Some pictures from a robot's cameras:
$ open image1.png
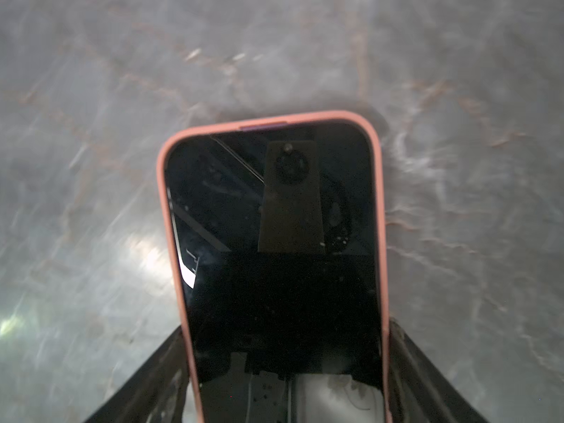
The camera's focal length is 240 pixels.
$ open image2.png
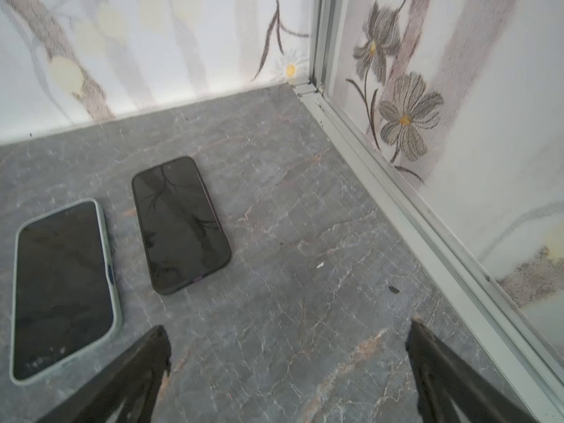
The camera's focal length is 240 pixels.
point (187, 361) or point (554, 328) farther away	point (554, 328)
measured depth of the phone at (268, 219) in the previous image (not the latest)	8.5 cm
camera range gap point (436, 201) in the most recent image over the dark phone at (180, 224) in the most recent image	6.4 cm
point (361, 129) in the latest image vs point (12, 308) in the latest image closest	point (12, 308) in the latest image
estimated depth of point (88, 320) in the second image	20.3 cm
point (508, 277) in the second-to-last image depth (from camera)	9.4 cm
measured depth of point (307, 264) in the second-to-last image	8.5 cm
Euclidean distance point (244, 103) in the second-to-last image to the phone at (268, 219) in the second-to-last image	4.0 cm
